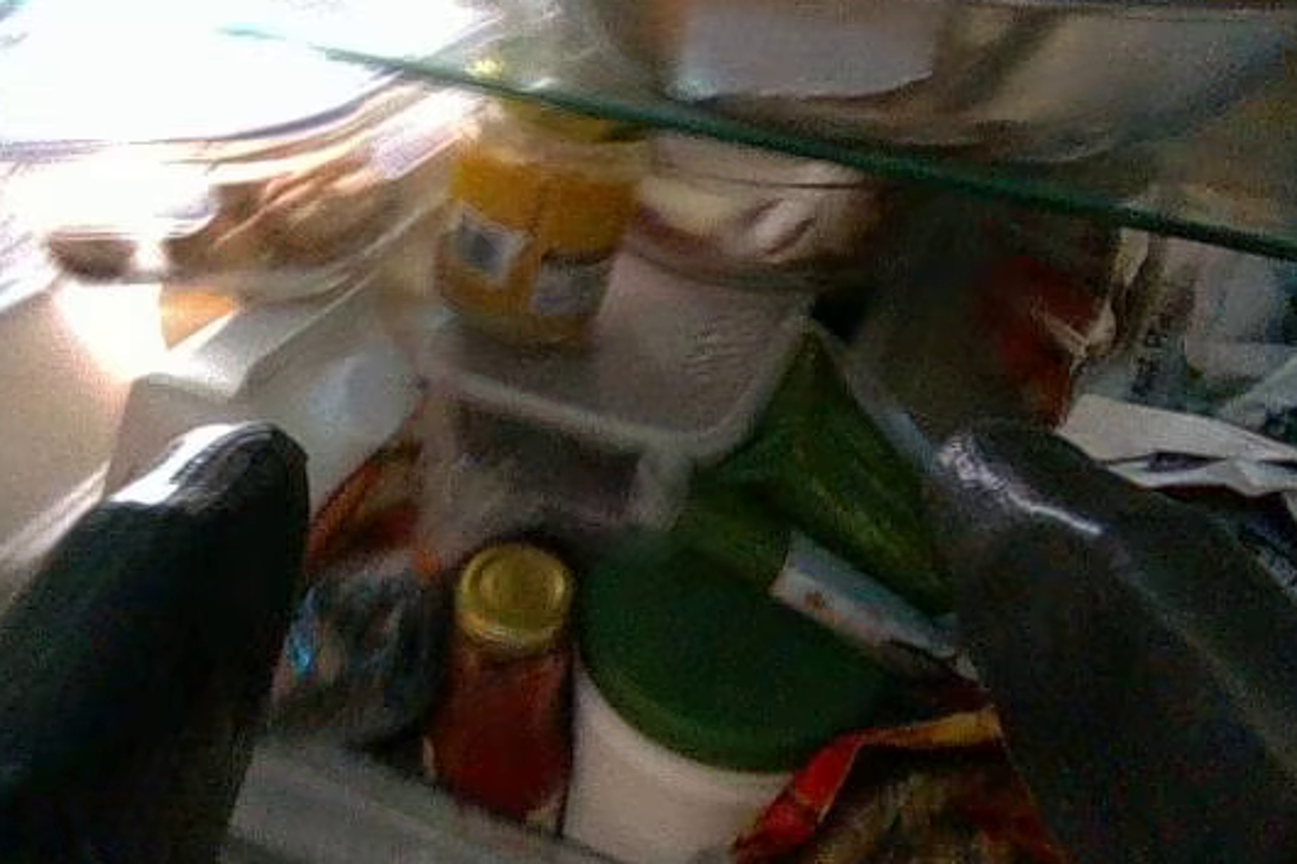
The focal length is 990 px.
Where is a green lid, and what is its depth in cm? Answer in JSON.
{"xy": [710, 669], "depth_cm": 30.8}
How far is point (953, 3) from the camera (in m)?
0.14
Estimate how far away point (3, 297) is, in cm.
35.4
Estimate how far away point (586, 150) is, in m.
0.32
